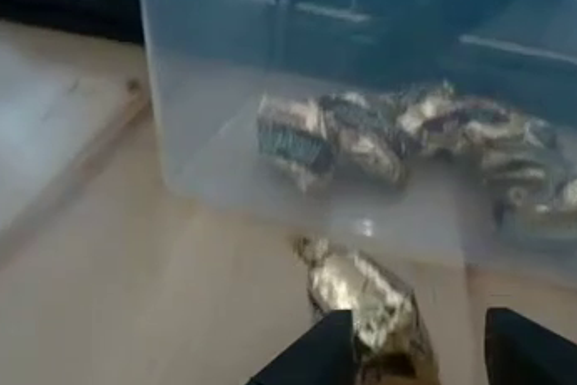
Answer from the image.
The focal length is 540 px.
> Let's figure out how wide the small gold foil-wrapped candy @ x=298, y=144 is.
Approximately 3.0 cm
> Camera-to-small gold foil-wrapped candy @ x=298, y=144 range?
Approximately 19.3 cm
